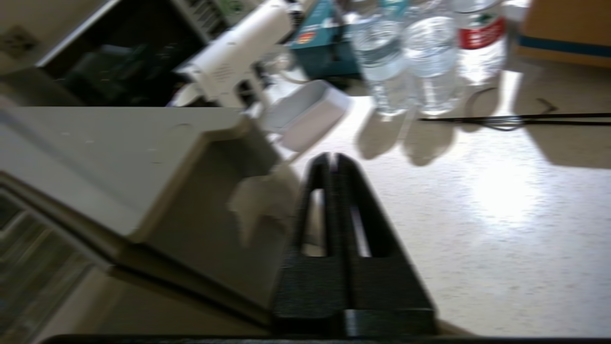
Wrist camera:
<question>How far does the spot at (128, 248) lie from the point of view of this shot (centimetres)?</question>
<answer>That's 10 centimeters.</answer>
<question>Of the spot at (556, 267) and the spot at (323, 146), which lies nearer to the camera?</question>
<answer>Looks like the spot at (556, 267).</answer>
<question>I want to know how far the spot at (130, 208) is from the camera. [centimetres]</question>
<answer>I'd say 10 centimeters.</answer>
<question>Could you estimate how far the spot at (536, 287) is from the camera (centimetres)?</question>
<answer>About 30 centimeters.</answer>
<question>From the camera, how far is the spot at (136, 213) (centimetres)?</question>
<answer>Roughly 10 centimeters.</answer>
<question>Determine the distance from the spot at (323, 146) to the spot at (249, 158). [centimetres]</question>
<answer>Around 45 centimeters.</answer>
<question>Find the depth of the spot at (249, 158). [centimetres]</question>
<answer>Depth: 12 centimeters.</answer>
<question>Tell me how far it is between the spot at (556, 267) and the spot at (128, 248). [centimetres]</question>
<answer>About 37 centimeters, straight-line.</answer>
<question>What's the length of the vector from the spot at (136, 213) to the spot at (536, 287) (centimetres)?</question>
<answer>Just about 36 centimeters.</answer>
